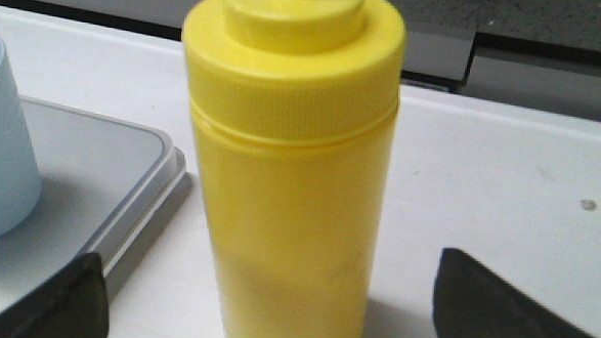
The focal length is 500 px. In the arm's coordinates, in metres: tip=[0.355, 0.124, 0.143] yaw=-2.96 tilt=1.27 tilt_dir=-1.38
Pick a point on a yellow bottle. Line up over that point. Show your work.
Yellow bottle: pixel (295, 49)
Going straight down, the gripper lands: below the picture
Gap right in the picture ~ 0.006 m
Gap up in the picture ~ 0.040 m
Picture right, in the arm's axes = (cos(yaw), sin(yaw)) = (cos(-2.96), sin(-2.96)) = (-0.984, -0.181)
Picture up, in the arm's axes = (-sin(yaw), cos(yaw)) = (0.181, -0.984)
Move = gap right * picture right + gap up * picture up = 0.006 * (-0.984, -0.181) + 0.040 * (0.181, -0.984) = (0.001, -0.040) m
Goal = tip + move = (0.355, 0.124) + (0.001, -0.040) = (0.356, 0.084) m
Distance to move = sqrt(0.001**2 + (-0.040)**2) = 0.040 m
Lined up before moving (within 0.02 m)? 0.040 >= 0.02, so no
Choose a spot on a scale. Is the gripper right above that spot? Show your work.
Scale: pixel (113, 173)
Going straight down, the gripper lands: below the picture
Gap right in the picture ~ -0.092 m
Gap up in the picture ~ 0.139 m
Picture right, in the arm's axes = (cos(yaw), sin(yaw)) = (cos(-2.96), sin(-2.96)) = (-0.984, -0.181)
Picture up, in the arm's axes = (-sin(yaw), cos(yaw)) = (0.181, -0.984)
Move = gap right * picture right + gap up * picture up = -0.092 * (-0.984, -0.181) + 0.139 * (0.181, -0.984) = (0.116, -0.120) m
Goal = tip + move = (0.355, 0.124) + (0.116, -0.120) = (0.471, 0.004) m
Distance to move = sqrt(0.116**2 + (-0.120)**2) = 0.167 m
Lined up (within 0.02 m)? 0.167 >= 0.02, so no
